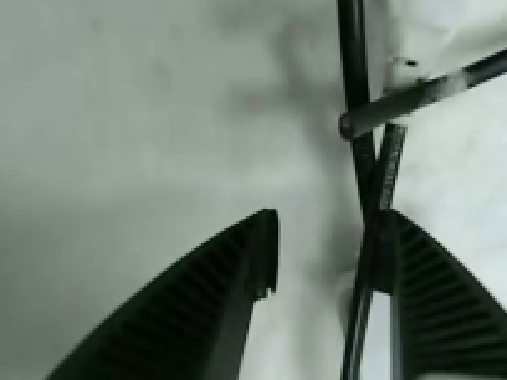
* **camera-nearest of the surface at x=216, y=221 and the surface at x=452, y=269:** surface at x=452, y=269
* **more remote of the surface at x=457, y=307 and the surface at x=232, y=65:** surface at x=232, y=65
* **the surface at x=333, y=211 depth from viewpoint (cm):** 14
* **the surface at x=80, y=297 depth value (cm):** 15
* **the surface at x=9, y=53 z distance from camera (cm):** 13
